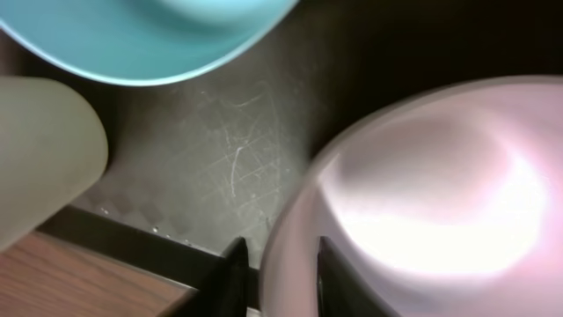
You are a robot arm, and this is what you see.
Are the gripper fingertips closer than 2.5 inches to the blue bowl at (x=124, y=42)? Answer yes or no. no
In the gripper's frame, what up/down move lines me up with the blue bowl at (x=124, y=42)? up: 2.6 inches
